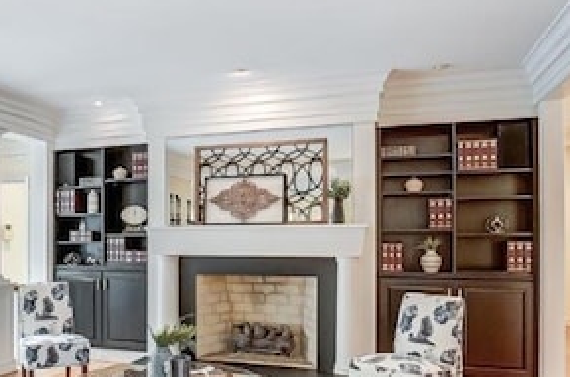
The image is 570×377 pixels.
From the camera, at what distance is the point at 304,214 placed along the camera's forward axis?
5342 mm

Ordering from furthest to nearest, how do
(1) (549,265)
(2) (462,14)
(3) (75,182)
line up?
(3) (75,182) → (1) (549,265) → (2) (462,14)

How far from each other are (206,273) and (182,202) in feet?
2.39

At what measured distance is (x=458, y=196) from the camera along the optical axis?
5378 millimetres

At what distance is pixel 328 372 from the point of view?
519 centimetres

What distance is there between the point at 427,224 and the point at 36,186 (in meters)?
3.95

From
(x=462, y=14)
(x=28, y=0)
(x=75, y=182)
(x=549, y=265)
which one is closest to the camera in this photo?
(x=28, y=0)

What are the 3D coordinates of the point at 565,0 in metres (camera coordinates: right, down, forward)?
(1.55, -1.05, 3.86)

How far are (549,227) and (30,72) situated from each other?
170 inches

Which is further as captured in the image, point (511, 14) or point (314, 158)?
point (314, 158)

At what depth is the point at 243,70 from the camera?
4868 millimetres

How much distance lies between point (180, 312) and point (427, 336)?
2.40 m

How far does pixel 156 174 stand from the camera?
564cm

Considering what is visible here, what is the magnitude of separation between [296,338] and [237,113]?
7.15 feet

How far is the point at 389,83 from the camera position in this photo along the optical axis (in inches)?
212

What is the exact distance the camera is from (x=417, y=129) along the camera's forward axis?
220 inches

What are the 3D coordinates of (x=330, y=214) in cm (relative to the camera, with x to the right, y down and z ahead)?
(36, 23, 527)

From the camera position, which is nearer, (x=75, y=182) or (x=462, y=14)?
(x=462, y=14)

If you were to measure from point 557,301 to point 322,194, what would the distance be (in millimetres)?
1994

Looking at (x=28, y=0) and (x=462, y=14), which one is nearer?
(x=28, y=0)

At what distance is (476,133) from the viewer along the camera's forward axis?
5501 mm

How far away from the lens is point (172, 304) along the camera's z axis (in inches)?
217

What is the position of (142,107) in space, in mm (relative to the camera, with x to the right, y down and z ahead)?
(-1392, -781, 5634)
